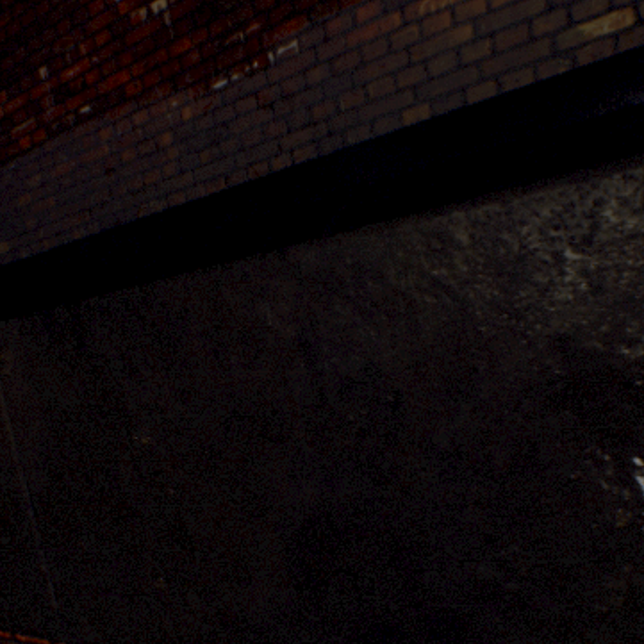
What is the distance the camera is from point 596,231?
0.64m

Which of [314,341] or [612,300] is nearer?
[612,300]

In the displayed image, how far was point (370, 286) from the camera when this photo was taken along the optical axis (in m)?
0.75

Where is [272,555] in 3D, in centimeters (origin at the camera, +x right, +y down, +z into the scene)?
(-8, 37, 86)

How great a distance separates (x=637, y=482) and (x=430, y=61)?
2.75 meters

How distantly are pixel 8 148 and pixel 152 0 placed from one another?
5.38ft

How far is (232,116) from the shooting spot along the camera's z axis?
349cm

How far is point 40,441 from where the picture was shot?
108cm

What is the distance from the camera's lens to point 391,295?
74 cm

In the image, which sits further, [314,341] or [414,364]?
[314,341]

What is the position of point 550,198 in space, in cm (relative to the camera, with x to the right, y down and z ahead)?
(24, -13, 65)

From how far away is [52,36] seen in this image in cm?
404

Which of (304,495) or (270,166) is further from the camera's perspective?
(270,166)

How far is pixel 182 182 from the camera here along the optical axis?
12.1ft

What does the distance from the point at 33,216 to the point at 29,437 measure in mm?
3756

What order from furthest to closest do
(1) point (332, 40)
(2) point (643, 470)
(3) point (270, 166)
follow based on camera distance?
(3) point (270, 166) > (1) point (332, 40) > (2) point (643, 470)

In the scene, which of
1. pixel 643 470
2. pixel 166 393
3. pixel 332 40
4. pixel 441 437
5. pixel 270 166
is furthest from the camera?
pixel 270 166

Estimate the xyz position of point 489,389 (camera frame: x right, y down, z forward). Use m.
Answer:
(0.20, 0.09, 0.70)

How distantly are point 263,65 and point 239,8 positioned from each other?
1.12 ft

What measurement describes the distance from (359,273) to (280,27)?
2975 mm

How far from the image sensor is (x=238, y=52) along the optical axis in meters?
3.43

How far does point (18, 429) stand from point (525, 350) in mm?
966

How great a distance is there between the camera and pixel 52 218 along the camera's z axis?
4.24m
